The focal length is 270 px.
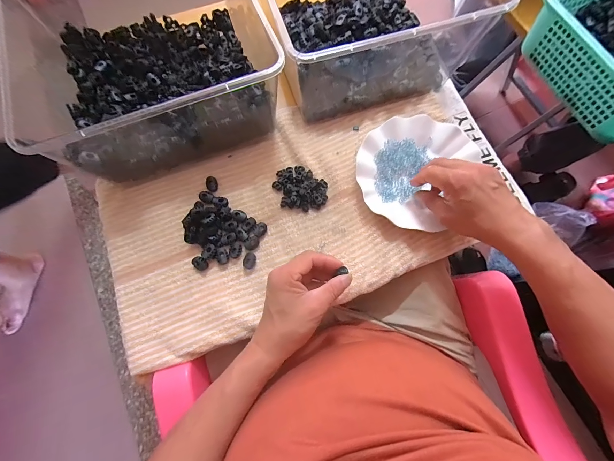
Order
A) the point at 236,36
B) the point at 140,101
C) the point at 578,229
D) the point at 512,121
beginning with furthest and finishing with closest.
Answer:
1. the point at 512,121
2. the point at 578,229
3. the point at 236,36
4. the point at 140,101

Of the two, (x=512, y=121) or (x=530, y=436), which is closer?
(x=530, y=436)

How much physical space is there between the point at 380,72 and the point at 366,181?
0.178 m

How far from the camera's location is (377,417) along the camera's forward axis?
24.3cm

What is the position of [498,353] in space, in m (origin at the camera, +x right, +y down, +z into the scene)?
(0.261, 0.166, 0.371)

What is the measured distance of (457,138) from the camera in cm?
41.9

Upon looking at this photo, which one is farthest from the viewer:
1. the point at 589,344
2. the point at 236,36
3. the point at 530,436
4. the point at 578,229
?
the point at 578,229

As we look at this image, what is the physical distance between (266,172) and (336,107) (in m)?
0.149

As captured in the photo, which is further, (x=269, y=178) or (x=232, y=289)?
(x=269, y=178)

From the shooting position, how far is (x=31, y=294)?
2.834ft

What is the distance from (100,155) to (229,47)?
0.287m

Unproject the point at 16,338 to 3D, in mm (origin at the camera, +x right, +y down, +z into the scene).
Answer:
(-923, 342, 868)

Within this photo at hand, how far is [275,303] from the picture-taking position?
0.293 meters

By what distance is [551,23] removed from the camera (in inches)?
16.53

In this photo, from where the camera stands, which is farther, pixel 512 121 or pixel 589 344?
pixel 512 121

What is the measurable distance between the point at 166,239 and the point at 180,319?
11.8cm

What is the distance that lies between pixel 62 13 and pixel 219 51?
4.547 ft

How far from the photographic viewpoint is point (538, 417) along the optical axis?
0.344 m

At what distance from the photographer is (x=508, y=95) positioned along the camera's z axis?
1.057 m

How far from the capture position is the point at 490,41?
859 millimetres

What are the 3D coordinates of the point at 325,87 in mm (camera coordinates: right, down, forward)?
(28, -216, 413)

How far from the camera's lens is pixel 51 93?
107.2 centimetres

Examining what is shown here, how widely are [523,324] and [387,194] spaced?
0.823ft
